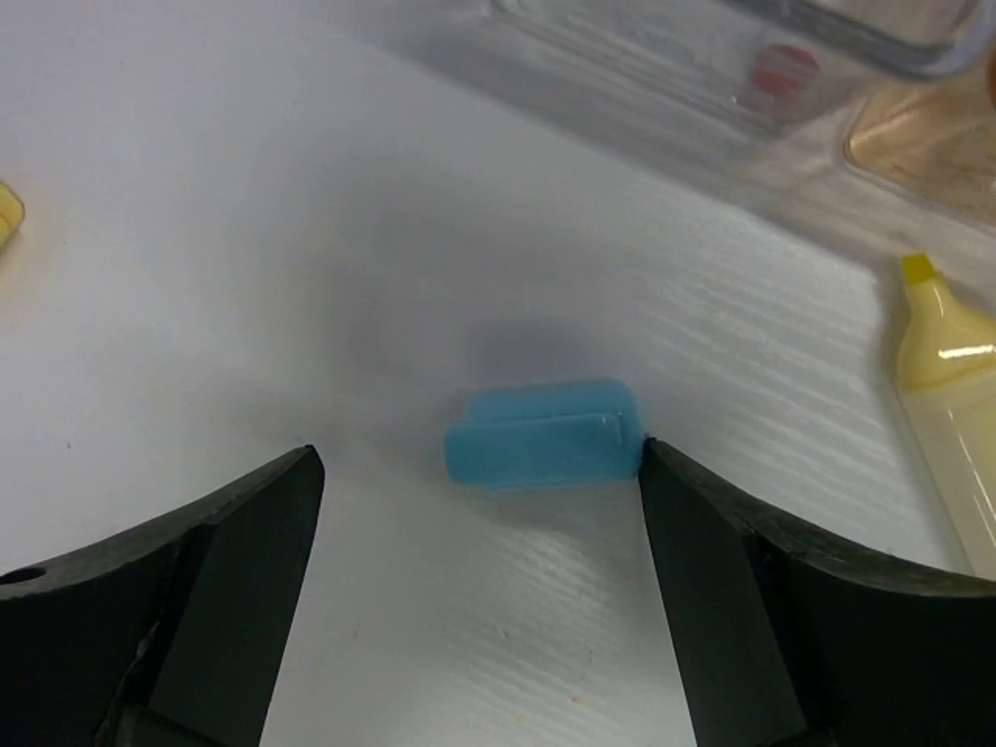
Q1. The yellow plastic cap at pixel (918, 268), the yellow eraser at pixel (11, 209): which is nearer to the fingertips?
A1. yellow plastic cap

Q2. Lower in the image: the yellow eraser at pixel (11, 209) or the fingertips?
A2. the fingertips

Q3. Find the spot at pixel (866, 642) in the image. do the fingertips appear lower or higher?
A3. higher

